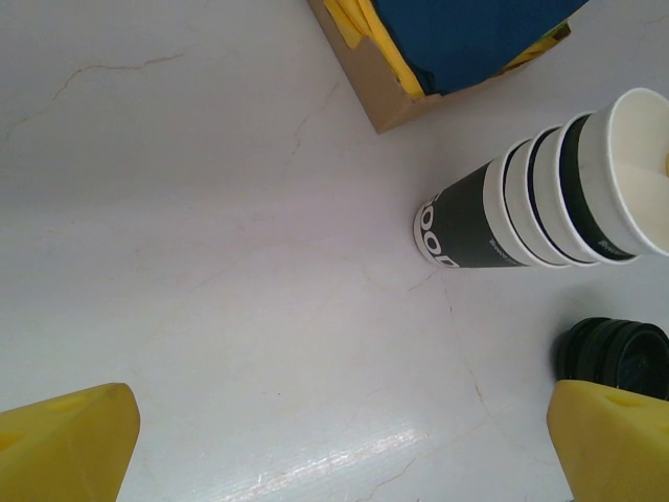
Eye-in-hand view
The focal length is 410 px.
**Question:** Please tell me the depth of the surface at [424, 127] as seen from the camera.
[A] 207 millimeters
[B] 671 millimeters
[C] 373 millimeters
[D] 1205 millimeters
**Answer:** [C] 373 millimeters

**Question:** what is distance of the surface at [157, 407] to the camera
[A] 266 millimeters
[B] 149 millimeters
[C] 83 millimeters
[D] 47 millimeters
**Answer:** [A] 266 millimeters

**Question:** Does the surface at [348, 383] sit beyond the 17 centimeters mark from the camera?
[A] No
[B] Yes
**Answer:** [B] Yes

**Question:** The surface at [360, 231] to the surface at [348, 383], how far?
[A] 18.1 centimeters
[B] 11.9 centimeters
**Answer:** [B] 11.9 centimeters

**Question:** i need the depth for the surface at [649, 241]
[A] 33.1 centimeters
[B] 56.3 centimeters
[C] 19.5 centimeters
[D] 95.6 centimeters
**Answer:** [C] 19.5 centimeters

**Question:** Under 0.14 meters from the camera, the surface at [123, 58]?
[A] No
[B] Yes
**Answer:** [A] No

